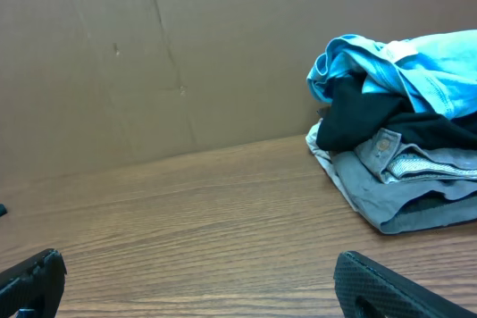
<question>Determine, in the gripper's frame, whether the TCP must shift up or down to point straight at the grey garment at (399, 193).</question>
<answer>In the end effector's frame, the vertical direction toward the grey garment at (399, 193) is down.</answer>
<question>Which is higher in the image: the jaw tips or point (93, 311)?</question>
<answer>In the image, the jaw tips appear higher than point (93, 311).</answer>
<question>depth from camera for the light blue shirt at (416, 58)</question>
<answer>Looks like 13.2 inches.</answer>
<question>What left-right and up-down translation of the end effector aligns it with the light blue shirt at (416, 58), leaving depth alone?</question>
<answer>9.9 inches to the right and 1.6 inches up, then it's aligned.</answer>
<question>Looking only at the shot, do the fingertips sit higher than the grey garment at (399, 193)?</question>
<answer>No.</answer>
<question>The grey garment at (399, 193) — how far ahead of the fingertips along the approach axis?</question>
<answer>Roughly 7.7 inches ahead of the tips.</answer>
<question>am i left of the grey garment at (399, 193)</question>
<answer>yes</answer>
